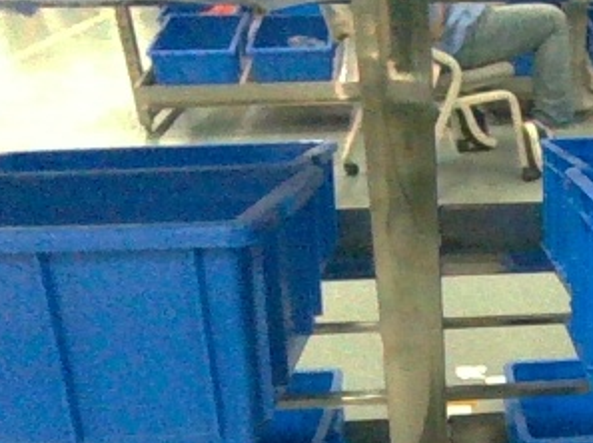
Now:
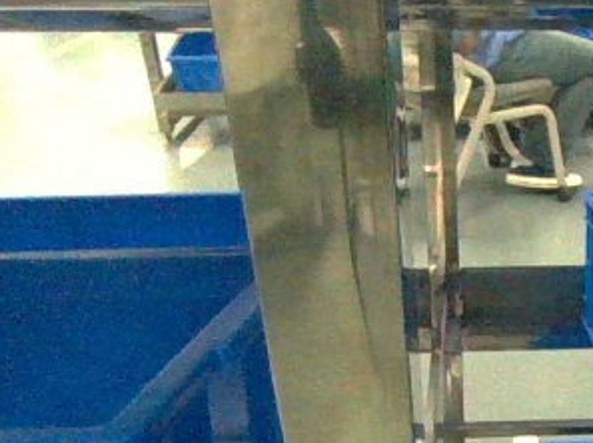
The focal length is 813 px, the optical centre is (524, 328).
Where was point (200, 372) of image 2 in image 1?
[279, 211]
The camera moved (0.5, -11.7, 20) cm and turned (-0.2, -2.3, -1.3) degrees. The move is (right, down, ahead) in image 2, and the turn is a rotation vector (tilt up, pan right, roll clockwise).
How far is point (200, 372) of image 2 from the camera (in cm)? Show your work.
Match in image 1: (279, 211)
Lens distortion: small
Without the rotation = (279, 211) rotated by (0.2, 2.3, 1.3) degrees = (317, 204)
Parallax in y = 204 - 372 = -168 px
Pixels from centre = 204 - 328 = -124 px
Depth = (focal length * move down - pixels from centre * move ahead) / parallax = (813 * (-11.7) - (-124) * 20) / (-168) = (-9512.1 - (-2480)) / (-168) = -7032.1 / (-168) = 41.9 cm
